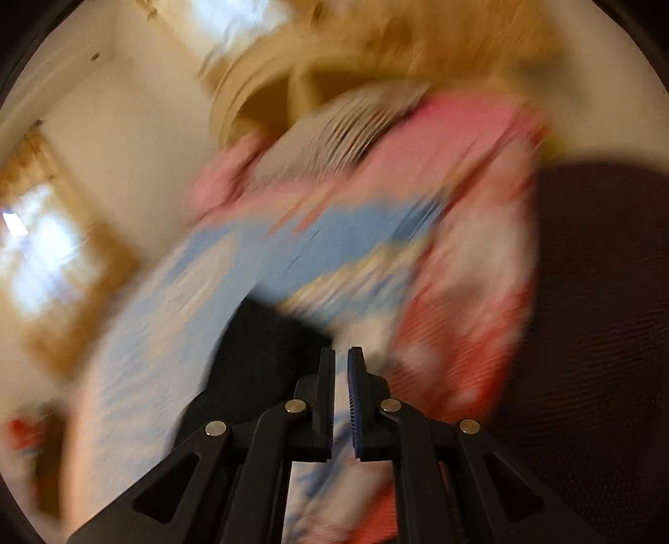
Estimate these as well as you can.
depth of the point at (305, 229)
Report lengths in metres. 0.356 m.
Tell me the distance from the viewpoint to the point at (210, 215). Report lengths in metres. 1.030 m.
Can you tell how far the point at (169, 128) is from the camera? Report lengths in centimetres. 158.0 cm.
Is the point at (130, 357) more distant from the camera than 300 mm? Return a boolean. True
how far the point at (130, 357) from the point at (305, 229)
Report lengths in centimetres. 66.1 cm.
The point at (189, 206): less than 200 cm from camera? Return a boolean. True
